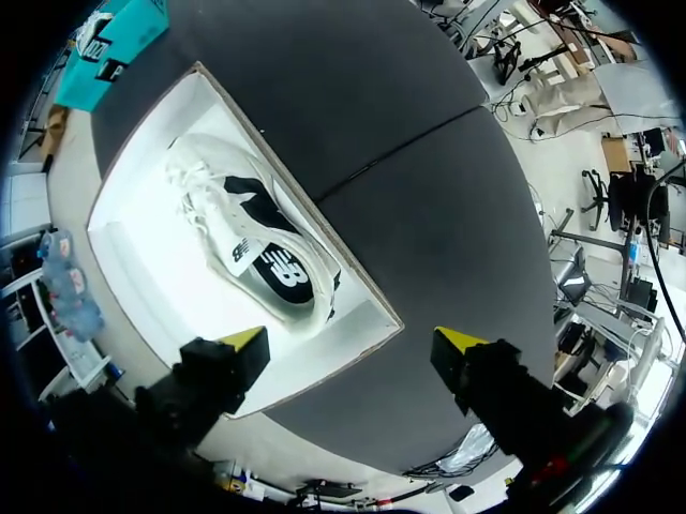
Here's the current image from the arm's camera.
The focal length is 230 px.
[INFO] sensor-to-spot at pixel column 295, row 436 distance: 39.9 cm
[INFO] larger camera distance the spot at pixel column 297, row 195 or the spot at pixel column 312, row 157: the spot at pixel column 312, row 157
[INFO] Euclidean the spot at pixel column 297, row 195–the spot at pixel column 448, row 104: 28.7 cm
[INFO] depth of the spot at pixel column 474, row 286: 34.0 cm
[INFO] the spot at pixel column 239, row 397 distance to camera: 6.9 cm
